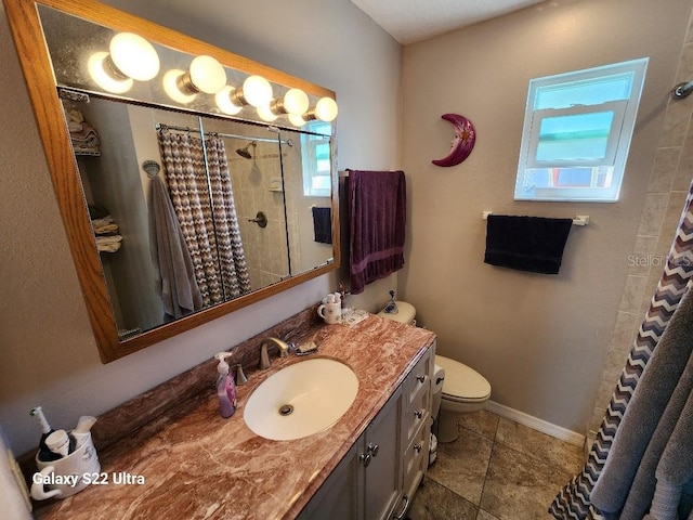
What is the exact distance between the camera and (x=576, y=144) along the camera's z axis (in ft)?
4.86

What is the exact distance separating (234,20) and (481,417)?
100 inches

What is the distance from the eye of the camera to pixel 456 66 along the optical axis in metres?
1.65

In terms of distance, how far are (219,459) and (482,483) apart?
4.90 ft

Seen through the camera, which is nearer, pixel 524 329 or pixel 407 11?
pixel 407 11

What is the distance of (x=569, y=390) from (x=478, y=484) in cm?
78

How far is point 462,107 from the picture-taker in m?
1.67

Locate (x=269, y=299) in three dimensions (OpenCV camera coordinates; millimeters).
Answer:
(-333, 170, 1223)

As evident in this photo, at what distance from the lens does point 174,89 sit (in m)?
0.84

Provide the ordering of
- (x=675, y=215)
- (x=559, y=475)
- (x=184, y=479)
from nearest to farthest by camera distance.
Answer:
(x=184, y=479)
(x=675, y=215)
(x=559, y=475)

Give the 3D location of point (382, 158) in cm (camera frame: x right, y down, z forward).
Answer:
(23, -63, 178)

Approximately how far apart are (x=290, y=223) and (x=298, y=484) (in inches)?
36.8

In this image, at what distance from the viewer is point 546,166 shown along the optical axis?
1.56 m

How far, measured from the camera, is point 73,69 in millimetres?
660

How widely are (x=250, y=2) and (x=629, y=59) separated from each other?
5.32ft

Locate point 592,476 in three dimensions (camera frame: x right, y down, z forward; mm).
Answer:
(901, 790, 1038)

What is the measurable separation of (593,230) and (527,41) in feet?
3.35

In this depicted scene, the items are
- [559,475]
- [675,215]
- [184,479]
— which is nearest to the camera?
[184,479]

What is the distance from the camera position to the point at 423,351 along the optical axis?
1.23m

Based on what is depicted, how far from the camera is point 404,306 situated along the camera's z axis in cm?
206

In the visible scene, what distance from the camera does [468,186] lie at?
5.74 feet

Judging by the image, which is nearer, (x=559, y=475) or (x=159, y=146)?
(x=159, y=146)

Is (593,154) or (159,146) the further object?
(593,154)
